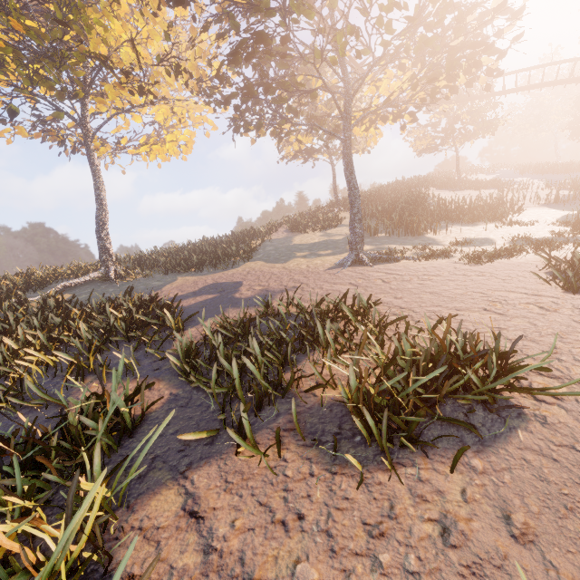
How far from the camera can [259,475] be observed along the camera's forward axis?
11.9ft

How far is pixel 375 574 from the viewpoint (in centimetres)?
260

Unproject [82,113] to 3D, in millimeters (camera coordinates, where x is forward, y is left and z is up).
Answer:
(16797, 12047, 10209)

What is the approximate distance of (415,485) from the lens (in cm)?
331

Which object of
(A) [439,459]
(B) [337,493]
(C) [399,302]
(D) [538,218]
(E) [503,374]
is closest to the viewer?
(B) [337,493]

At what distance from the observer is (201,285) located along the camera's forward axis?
1451 cm

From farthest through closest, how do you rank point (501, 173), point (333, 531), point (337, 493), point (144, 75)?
point (501, 173), point (144, 75), point (337, 493), point (333, 531)

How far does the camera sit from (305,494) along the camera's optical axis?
332 cm

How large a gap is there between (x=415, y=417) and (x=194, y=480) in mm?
2889

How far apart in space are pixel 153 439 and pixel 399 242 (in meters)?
17.9

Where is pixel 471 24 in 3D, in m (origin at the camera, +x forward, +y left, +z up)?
(14.44, -9.05, 13.24)

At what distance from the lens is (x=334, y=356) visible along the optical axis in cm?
584

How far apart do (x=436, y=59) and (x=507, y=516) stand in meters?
17.1

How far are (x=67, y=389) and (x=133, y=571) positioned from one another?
4835 mm

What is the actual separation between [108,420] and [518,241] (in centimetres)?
1887

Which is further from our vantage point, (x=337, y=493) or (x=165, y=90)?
(x=165, y=90)

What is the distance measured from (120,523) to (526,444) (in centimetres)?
499

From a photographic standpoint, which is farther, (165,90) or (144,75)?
(165,90)

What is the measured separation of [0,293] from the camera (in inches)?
572

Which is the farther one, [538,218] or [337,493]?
[538,218]

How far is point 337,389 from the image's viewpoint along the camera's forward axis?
202 inches

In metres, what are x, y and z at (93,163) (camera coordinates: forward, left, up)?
(17.45, 11.81, 7.61)

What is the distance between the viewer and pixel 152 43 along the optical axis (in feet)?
52.1
